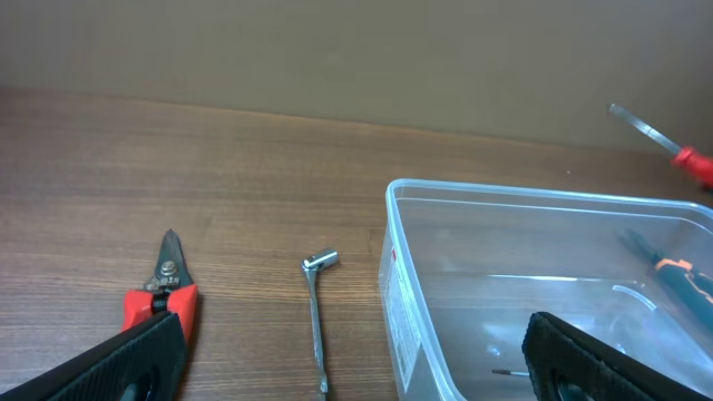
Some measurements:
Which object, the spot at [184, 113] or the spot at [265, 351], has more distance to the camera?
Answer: the spot at [184, 113]
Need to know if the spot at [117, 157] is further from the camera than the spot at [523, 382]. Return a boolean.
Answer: true
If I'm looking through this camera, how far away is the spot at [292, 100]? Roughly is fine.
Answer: 590 millimetres
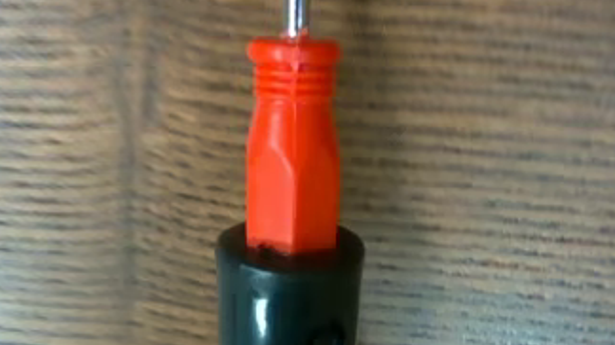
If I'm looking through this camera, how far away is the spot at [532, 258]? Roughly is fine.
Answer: 87 millimetres
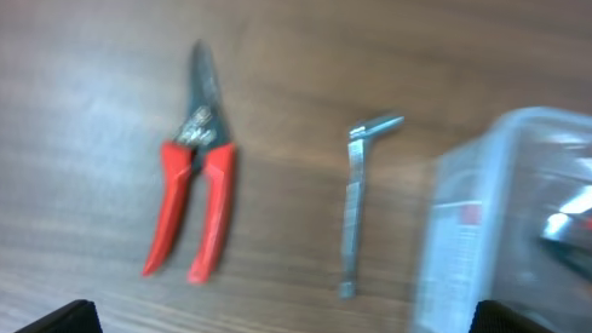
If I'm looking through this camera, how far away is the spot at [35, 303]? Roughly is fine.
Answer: 267 millimetres
